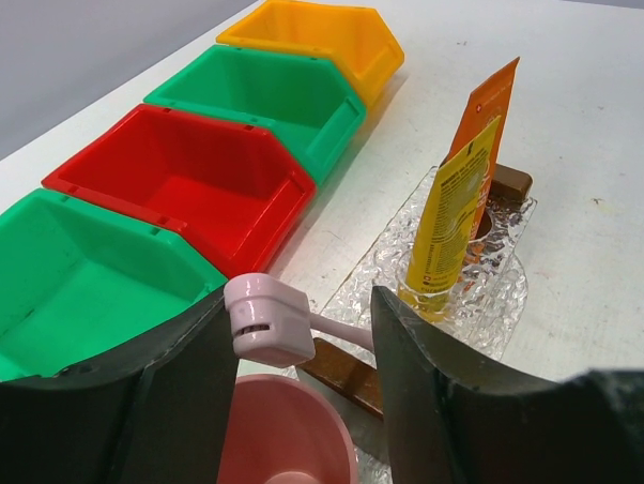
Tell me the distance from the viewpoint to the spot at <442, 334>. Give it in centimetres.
9.7
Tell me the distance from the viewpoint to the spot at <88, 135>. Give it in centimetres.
50.5
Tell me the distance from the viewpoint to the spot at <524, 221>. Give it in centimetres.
26.8
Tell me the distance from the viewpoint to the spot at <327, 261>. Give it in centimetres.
35.0
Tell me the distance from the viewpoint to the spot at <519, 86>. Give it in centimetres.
49.1
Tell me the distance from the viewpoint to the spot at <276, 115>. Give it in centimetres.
48.0
